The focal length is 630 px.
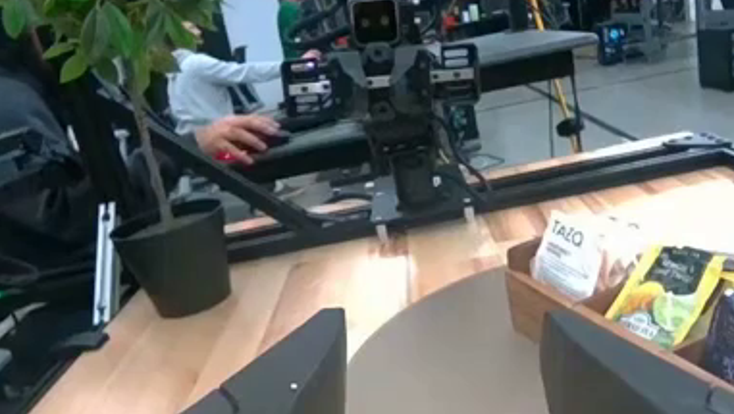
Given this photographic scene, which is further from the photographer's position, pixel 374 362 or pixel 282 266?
pixel 282 266

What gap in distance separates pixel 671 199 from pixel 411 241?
0.944 ft

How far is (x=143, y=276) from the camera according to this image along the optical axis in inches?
25.30

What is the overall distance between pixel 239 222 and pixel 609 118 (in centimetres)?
430.3

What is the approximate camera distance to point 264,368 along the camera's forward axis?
0.080m

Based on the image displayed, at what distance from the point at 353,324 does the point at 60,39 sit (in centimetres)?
37.1

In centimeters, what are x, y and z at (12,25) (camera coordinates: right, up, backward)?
(-30.5, 15.6, -55.4)

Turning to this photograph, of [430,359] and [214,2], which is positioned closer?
[430,359]

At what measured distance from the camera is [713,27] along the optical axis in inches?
181.84

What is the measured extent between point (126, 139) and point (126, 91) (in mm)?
137

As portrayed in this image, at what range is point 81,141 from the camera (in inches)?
29.57

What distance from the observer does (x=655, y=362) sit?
3.17 inches

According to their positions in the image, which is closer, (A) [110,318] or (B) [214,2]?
(B) [214,2]

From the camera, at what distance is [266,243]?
78.5 cm

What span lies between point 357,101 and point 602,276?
0.851 feet

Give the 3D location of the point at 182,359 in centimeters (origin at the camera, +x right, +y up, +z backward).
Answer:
(-16.5, -13.7, -56.2)

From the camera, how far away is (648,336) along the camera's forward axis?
0.356m

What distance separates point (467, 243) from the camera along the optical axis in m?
0.671

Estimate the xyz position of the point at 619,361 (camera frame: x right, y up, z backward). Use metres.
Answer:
(0.034, -0.021, -0.081)

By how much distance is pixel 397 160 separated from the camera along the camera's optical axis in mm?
754

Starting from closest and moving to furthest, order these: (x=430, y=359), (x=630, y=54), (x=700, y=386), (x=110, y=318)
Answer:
1. (x=700, y=386)
2. (x=430, y=359)
3. (x=110, y=318)
4. (x=630, y=54)

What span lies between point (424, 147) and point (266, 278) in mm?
238

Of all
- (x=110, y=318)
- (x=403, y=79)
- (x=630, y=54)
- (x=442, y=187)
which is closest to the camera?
(x=403, y=79)
